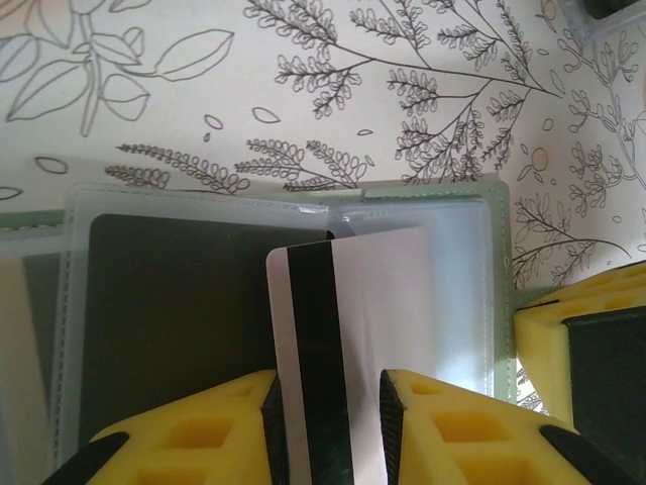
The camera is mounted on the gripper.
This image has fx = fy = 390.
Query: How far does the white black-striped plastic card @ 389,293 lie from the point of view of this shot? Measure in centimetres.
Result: 10.9 centimetres
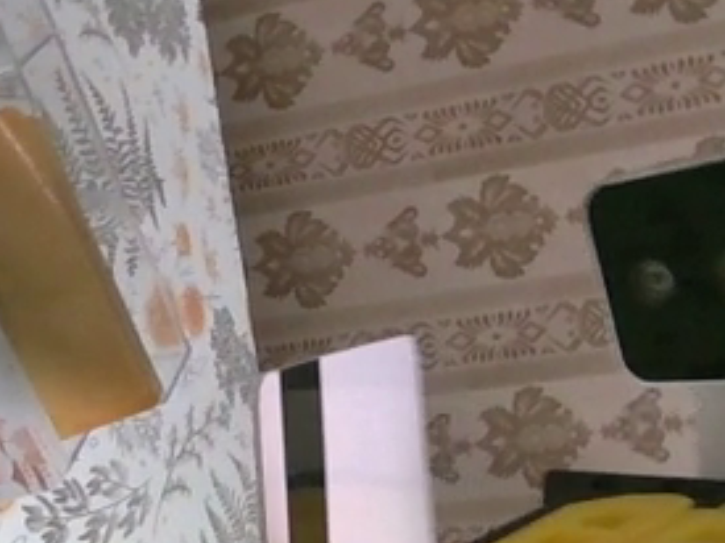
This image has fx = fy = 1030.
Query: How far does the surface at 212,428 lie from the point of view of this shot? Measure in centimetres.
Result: 56.4 centimetres
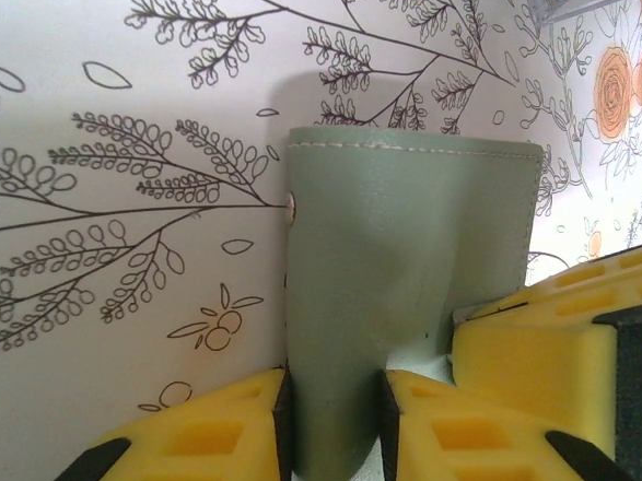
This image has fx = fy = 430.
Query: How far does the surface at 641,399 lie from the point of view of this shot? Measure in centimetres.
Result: 6.2 centimetres
